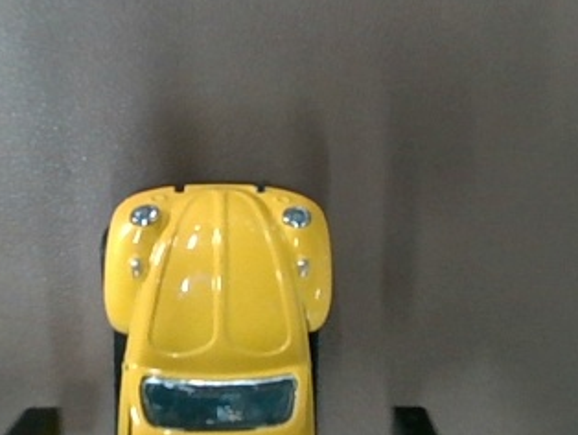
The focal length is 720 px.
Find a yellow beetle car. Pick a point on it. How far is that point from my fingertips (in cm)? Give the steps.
Where the fingertips would meet: at (226, 432), depth ~ 16.4 cm
Yellow beetle car: at (214, 397), depth ~ 13.0 cm
Forward = object depth - fingertip depth = 13.0 - 16.4 = -3.4 cm
Right of the fingertips ~ 0.0 cm
Down from the fingertips ~ -2.0 cm
Straight-line distance = sqrt(forward**2 + right**2 + down**2) = sqrt((-3.4)**2 + 0.0**2 + (-2.0)**2) = 3.9 cm
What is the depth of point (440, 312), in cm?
16.9
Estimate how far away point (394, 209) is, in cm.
16.5
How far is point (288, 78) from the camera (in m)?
0.159
